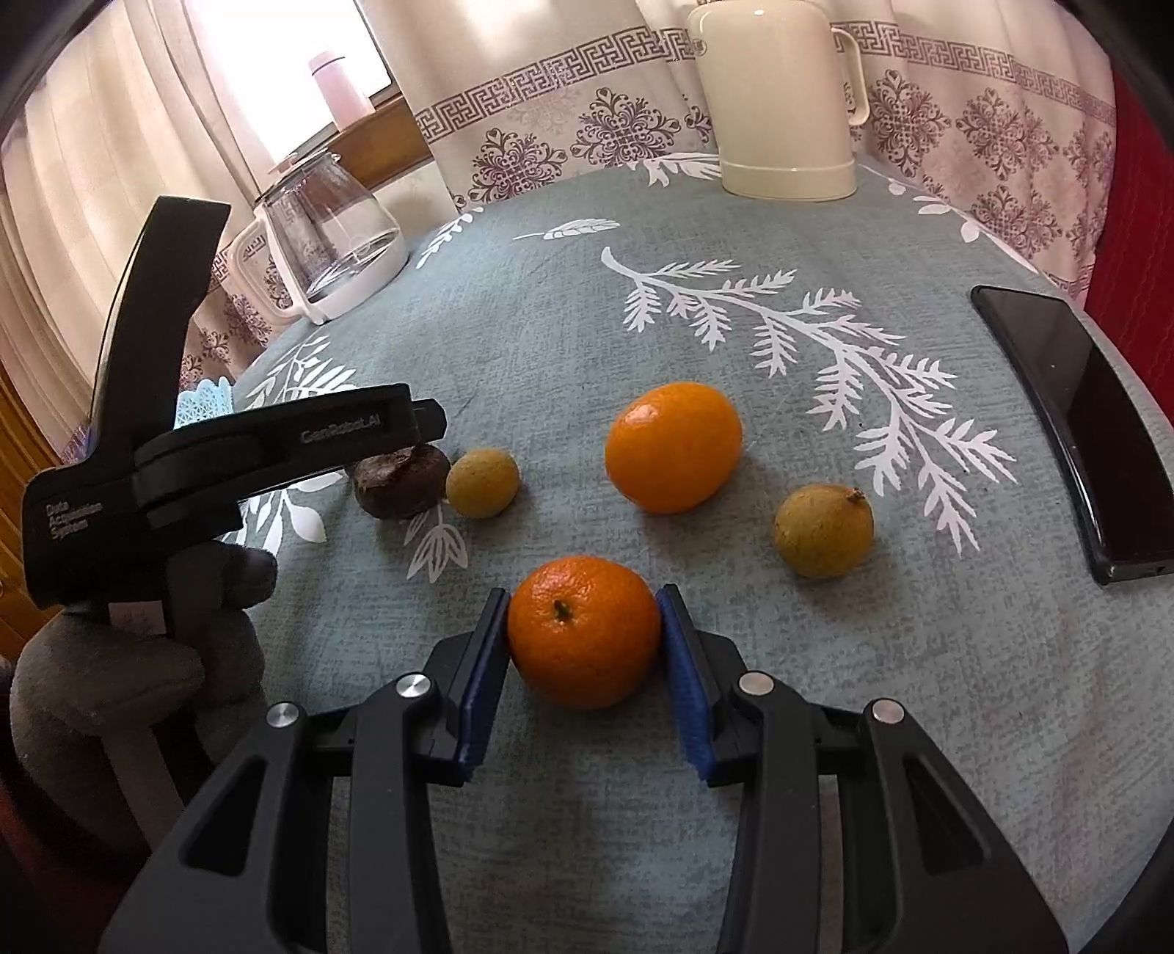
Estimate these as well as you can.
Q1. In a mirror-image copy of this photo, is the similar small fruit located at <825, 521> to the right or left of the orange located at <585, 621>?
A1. Left.

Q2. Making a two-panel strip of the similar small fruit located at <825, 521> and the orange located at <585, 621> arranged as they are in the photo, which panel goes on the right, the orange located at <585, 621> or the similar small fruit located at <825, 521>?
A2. The similar small fruit.

